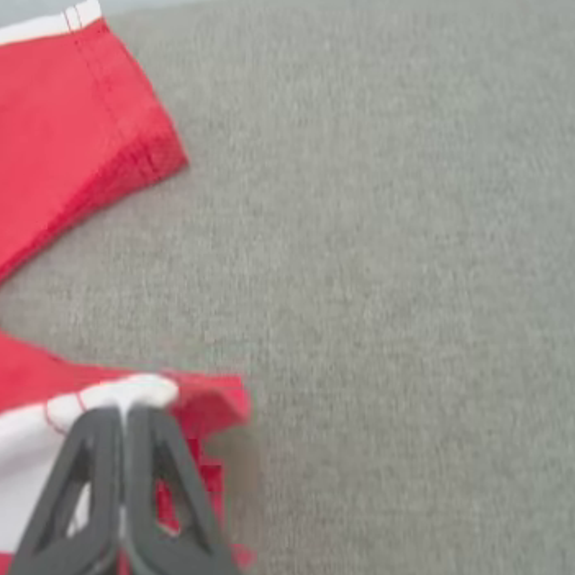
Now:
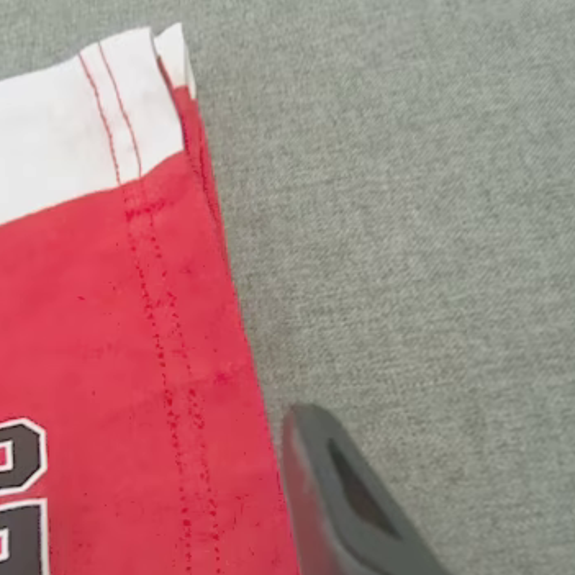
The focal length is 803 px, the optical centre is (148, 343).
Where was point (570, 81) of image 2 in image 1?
out of view
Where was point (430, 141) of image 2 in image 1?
[516, 488]
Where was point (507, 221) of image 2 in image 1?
out of view
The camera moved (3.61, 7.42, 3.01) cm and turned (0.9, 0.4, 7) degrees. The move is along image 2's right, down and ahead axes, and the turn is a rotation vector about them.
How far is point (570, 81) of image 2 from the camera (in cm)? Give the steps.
Same point in image 1: out of view, so can't triangulate
Estimated depth ≈ 17.8 cm
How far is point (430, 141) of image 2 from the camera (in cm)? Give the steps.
Same point in image 1: (516, 488)
Lens distortion: small
Without the rotation = (516, 488) rotated by (-0.9, -0.4, -7) degrees = (526, 455)
Shift in y = 455 − 141 = 314 px
Pixels from centre = 455 − 343 = 112 px
Depth = (focal length × move down − pixels from centre × move ahead) ÷ shift = (803 × 7.42 − 112 × 3.01) ÷ 314 = (5958.26 − 337.12) ÷ 314 = 5621.14 ÷ 314 = 17.9 cm
